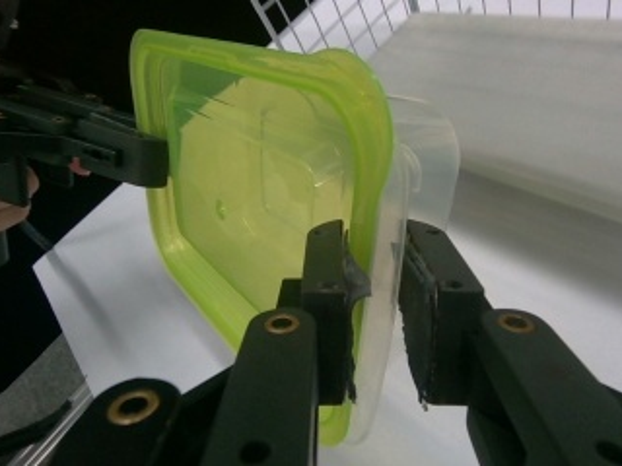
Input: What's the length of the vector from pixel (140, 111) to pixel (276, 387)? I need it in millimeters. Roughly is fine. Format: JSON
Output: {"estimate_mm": 180}
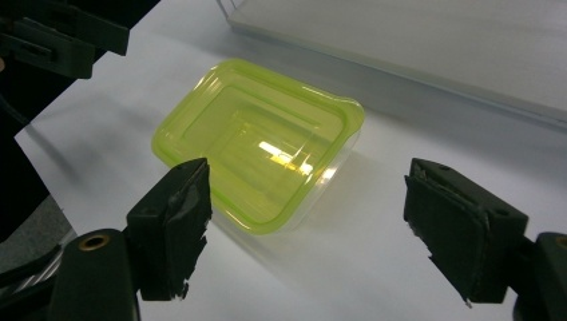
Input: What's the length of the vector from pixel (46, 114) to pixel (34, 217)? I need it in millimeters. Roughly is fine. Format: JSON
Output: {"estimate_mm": 1245}
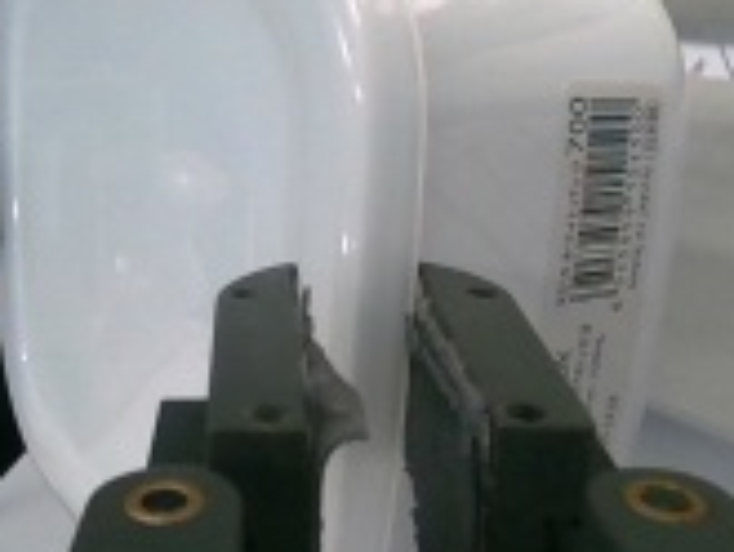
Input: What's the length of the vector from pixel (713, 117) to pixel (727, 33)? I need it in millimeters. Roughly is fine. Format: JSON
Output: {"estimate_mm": 256}
